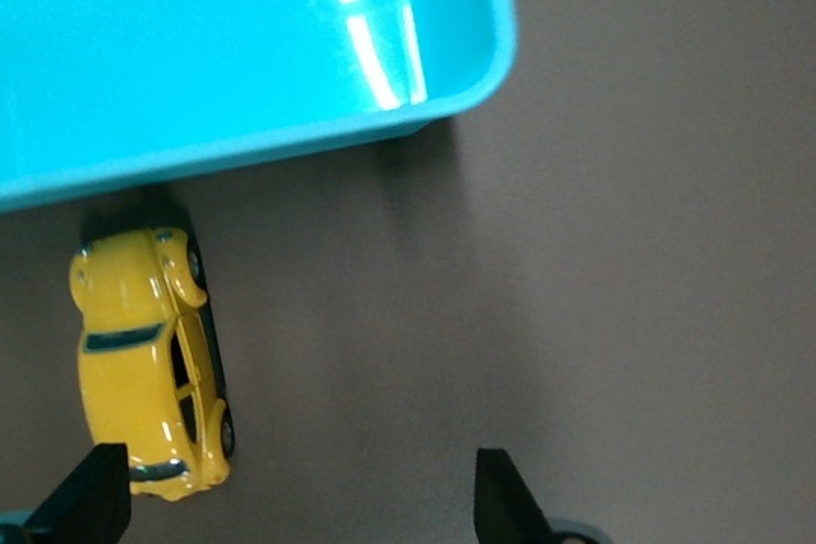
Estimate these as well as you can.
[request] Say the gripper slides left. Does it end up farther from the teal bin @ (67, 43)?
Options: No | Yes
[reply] No
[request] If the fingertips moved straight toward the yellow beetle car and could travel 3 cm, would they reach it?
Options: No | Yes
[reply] No
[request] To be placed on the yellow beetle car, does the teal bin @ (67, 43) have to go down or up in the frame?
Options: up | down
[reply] down
